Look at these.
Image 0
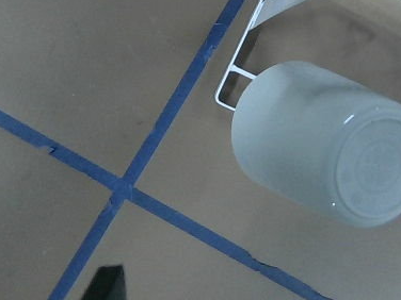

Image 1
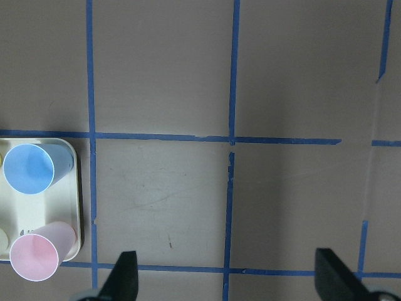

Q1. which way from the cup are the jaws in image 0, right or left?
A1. Left

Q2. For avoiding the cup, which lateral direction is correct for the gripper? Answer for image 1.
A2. Right

